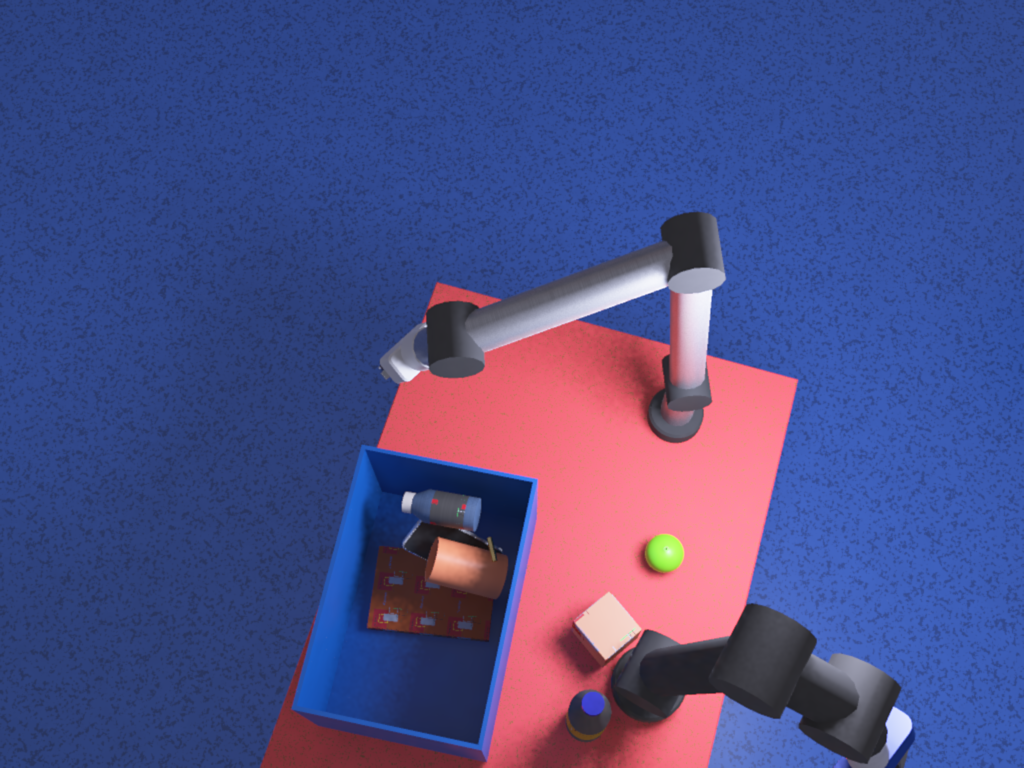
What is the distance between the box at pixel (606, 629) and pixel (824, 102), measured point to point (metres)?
1.8
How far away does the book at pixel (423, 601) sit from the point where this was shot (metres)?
1.8
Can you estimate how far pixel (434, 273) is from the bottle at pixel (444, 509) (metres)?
1.3
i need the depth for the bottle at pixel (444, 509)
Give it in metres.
1.7
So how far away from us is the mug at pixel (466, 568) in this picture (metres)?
1.7
